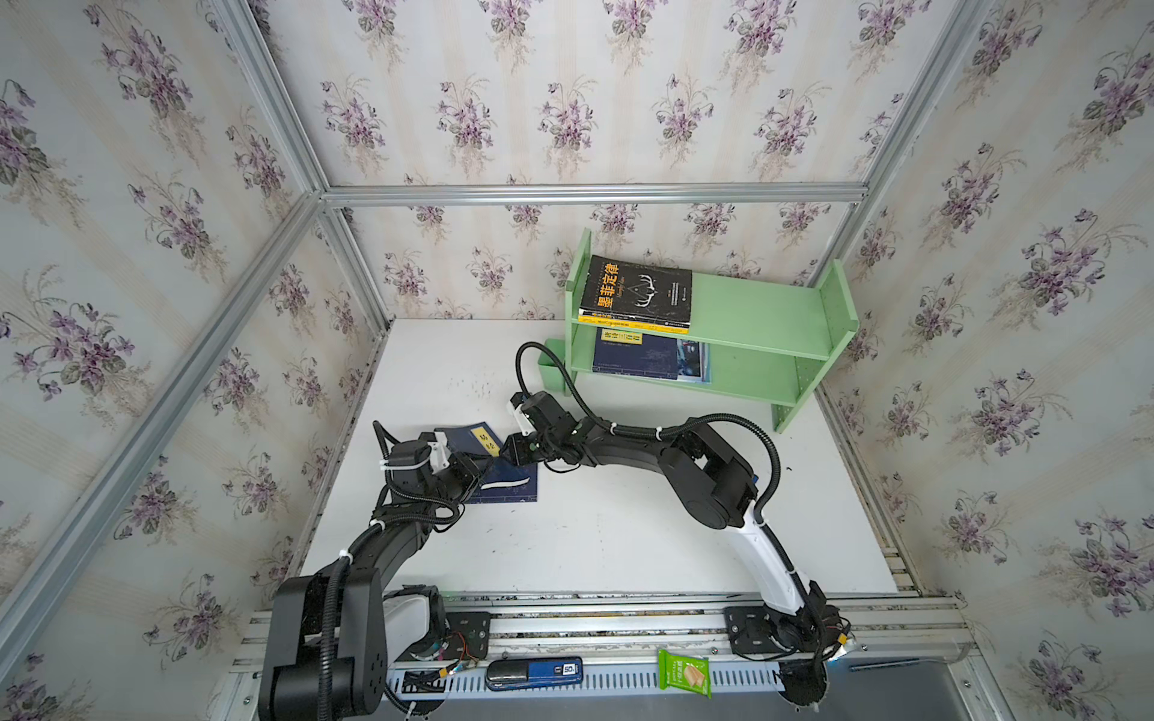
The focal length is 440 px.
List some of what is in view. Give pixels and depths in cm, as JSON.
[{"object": "dark blue thick book", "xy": [644, 354], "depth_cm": 97.7}]
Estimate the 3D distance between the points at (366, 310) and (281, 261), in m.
0.384
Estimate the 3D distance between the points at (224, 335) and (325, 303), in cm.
36.1
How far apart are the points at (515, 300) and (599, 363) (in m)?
0.401
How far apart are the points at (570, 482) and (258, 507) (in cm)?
57.3
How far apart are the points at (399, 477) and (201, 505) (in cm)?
30.0
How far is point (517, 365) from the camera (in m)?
0.846
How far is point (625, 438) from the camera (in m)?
0.670
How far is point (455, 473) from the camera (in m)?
0.788
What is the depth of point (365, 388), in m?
1.143
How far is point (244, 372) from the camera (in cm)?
76.6
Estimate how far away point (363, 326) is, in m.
1.189
